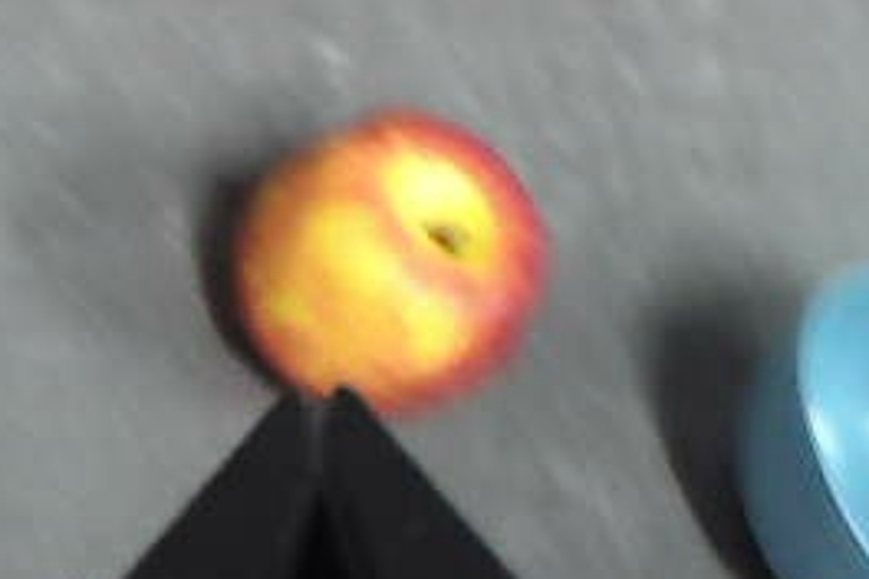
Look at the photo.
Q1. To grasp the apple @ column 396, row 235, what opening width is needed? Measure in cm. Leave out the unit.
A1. 7.9

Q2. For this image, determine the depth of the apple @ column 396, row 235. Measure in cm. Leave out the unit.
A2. 35.7

